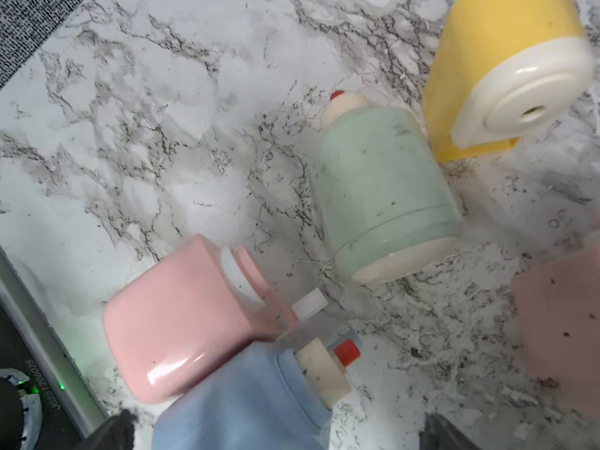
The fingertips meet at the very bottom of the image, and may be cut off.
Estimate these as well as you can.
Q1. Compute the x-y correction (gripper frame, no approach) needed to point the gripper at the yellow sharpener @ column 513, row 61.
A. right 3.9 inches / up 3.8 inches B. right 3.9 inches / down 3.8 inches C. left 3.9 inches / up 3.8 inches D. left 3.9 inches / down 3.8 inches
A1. A.

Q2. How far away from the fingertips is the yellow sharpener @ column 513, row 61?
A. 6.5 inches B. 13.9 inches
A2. A.

